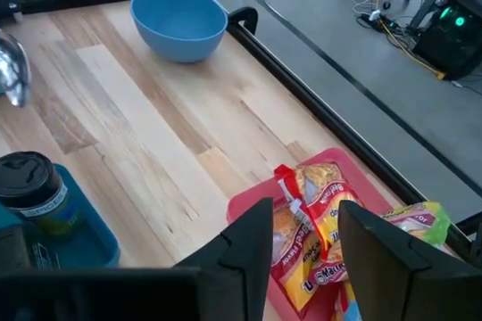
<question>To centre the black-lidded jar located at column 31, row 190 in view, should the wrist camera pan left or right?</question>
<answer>left</answer>
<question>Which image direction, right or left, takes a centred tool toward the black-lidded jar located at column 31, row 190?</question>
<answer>left</answer>
